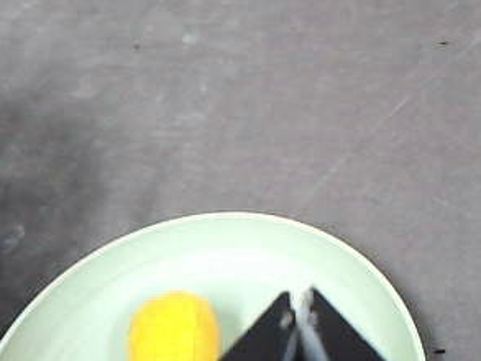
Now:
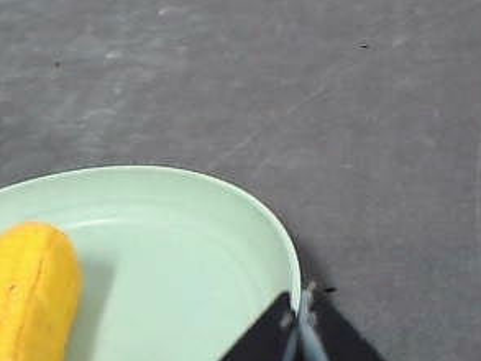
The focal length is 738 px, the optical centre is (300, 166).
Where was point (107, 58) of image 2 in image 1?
[185, 42]
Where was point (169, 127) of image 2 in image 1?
[263, 140]
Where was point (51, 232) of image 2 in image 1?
[196, 304]
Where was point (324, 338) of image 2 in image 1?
on the gripper
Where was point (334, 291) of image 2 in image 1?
[442, 353]
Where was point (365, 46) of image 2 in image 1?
[444, 43]
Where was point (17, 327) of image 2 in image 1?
out of view
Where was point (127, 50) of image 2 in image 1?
[203, 31]
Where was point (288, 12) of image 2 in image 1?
out of view
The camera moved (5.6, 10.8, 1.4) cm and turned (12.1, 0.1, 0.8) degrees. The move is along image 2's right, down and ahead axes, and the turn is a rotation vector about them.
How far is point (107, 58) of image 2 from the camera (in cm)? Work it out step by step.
Match in image 1: (185, 42)
Lens distortion: small
With the camera's turn undone = (185, 42) rotated by (-12.1, -0.1, -0.8) degrees = (185, 201)
Shift in y = 201 − 58 = 143 px
Pixels from centre = 201 − 166 = 35 px
Depth = (focal length × move down − pixels from centre × move ahead) ÷ shift = (738 × 10.8 − 35 × 1.4) ÷ 143 = (7970.4 − 49) ÷ 143 = 7921.4 ÷ 143 = 55.4 cm
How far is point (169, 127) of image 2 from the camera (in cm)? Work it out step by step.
Match in image 1: (263, 140)
Lens distortion: small
With the camera's turn undone = (263, 140) rotated by (-12.1, -0.1, -0.8) degrees = (262, 298)
Shift in y = 298 − 127 = 171 px
Pixels from centre = 298 − 166 = 132 px
Depth = (focal length × move down − pixels from centre × move ahead) ÷ shift = (738 × 10.8 − 132 × 1.4) ÷ 171 = (7970.4 − 184.8) ÷ 171 = 7785.6 ÷ 171 = 45.5 cm
